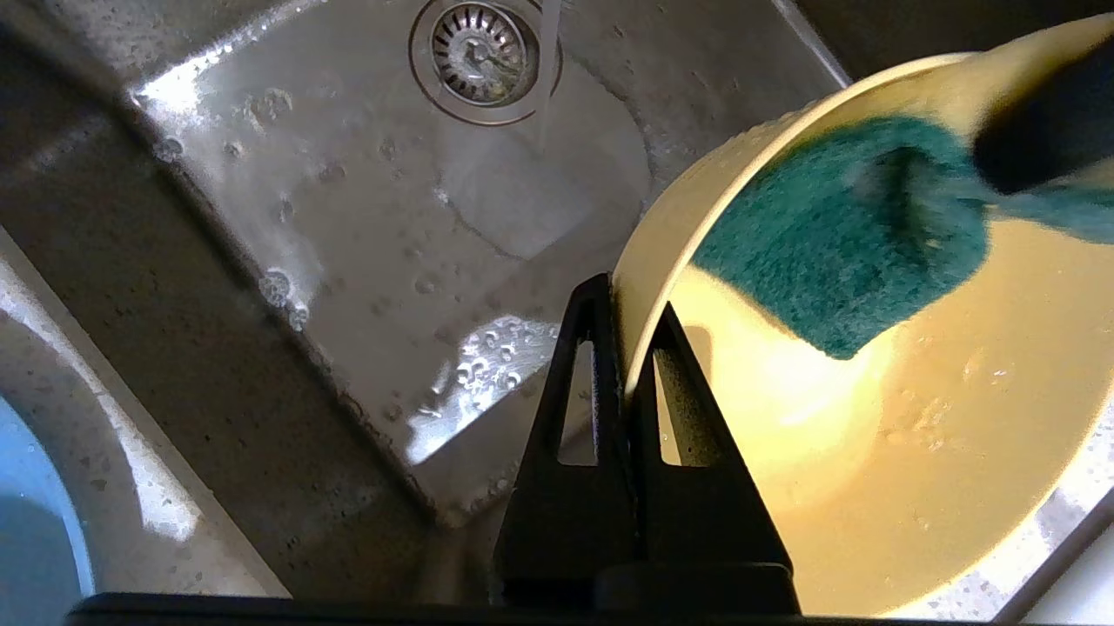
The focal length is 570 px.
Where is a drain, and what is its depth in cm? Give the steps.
Location: (473, 40)
Endpoints: (411, 62), (537, 62)
Apparent size = 537 - 411 = 126 px
True size ≈ 9.4 cm
Distance from the camera = focal length × true size / apparent size = 570 × 9.4 / 126 = 42.5 cm
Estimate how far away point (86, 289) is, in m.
0.205
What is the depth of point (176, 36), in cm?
36.8
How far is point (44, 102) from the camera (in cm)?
28.1
